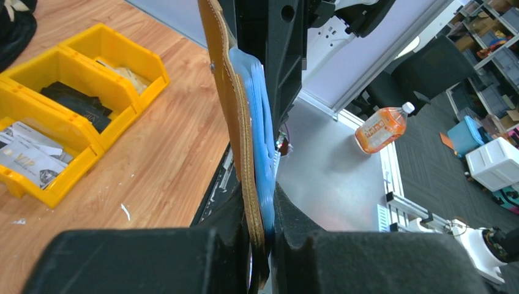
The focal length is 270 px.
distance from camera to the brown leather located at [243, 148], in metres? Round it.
~0.10 m
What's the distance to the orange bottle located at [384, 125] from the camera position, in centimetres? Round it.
~82 cm
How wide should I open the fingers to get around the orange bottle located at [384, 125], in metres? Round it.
~0.10 m
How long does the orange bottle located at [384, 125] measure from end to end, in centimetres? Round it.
~20 cm
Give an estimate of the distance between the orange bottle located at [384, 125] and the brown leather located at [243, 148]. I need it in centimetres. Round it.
~81 cm
